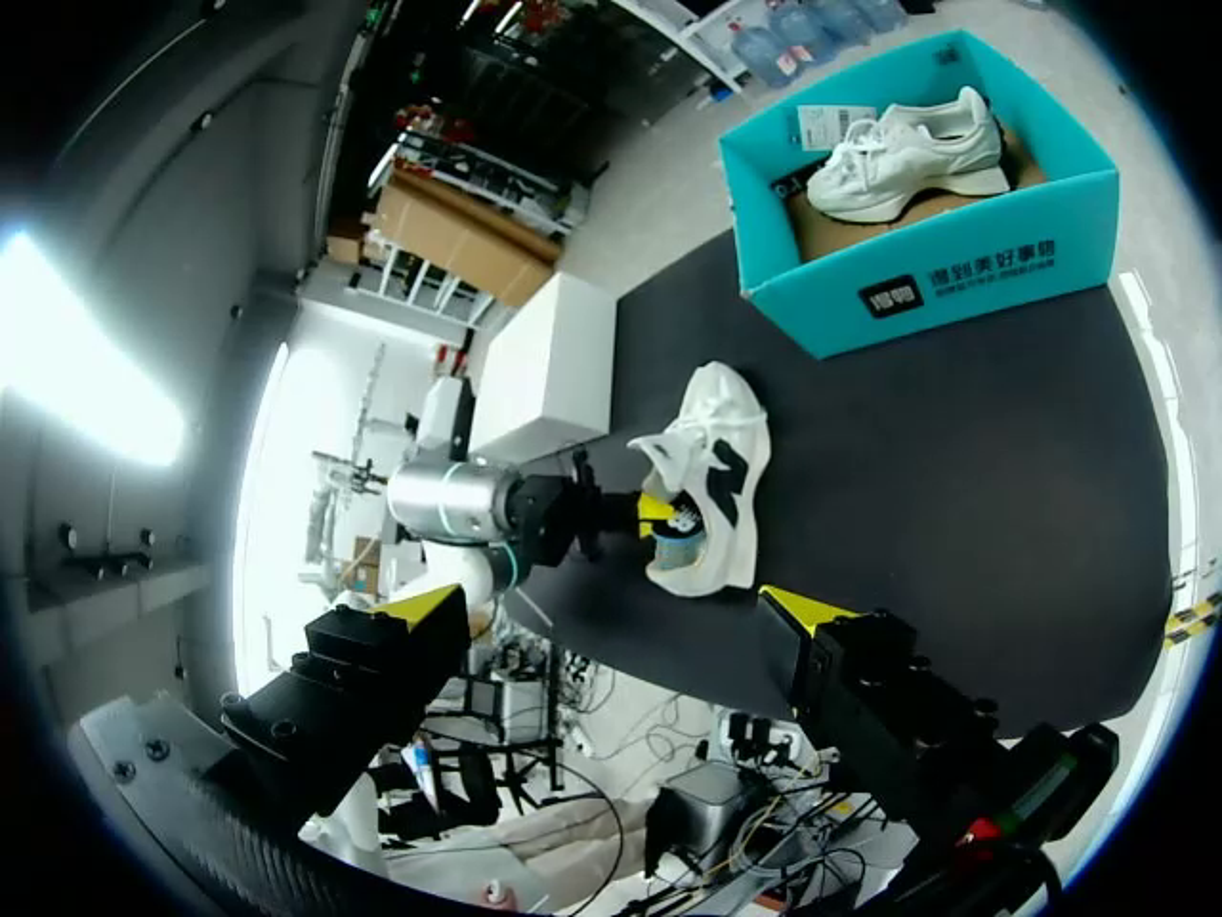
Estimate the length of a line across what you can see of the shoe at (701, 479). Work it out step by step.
Physical size ≈ 13.9 cm
Endpoints: (644, 488), (762, 470)
Size in pixels = √((762 - 644)² + (488 - 470)²) = 119 px
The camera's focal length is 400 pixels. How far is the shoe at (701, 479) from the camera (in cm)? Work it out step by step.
Depth = focal length × physical size / size in pixels = 400 × 13.9 / 119 = 46.7 cm
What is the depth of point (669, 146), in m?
2.276
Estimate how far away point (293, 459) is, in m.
3.478
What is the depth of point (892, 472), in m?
0.331
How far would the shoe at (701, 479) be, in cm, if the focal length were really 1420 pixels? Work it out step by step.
Depth = focal length × physical size / size in pixels = 1420 × 13.9 / 119 = 165.9 cm
